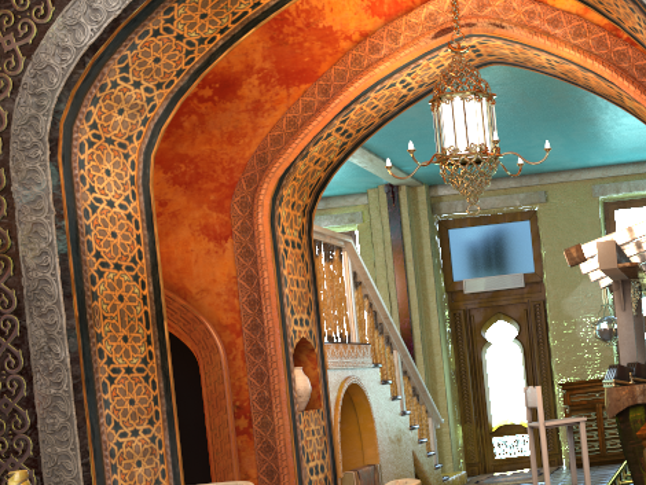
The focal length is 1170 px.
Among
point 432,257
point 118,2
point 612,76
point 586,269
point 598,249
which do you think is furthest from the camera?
point 432,257

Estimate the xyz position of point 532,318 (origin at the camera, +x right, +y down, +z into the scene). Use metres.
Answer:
(3.02, 1.09, 17.71)

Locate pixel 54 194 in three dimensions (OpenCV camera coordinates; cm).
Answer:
(-145, -24, 758)

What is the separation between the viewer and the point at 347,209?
61.1 feet

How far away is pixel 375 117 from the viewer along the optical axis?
11.3m

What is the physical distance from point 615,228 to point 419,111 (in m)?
5.31

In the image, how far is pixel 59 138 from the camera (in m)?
7.61

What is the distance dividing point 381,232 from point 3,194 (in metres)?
10.7

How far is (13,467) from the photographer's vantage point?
7.50 metres

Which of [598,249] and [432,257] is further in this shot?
[432,257]

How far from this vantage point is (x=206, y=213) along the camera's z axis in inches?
425

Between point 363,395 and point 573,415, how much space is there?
5.24 meters

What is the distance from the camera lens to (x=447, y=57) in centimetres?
1073

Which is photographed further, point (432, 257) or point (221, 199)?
point (432, 257)

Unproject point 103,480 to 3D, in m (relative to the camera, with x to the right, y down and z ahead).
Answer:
(-1.21, 1.40, 7.48)

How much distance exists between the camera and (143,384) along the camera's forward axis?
8120mm

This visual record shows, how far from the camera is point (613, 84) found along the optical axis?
32.8 feet

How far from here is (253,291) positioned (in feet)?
34.7

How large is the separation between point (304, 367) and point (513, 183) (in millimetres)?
7363

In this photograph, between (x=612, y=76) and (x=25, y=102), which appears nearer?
(x=25, y=102)

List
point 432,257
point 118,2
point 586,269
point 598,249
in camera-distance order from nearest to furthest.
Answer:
point 118,2
point 598,249
point 586,269
point 432,257

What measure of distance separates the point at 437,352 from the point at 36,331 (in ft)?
35.3

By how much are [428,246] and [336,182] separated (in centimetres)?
162
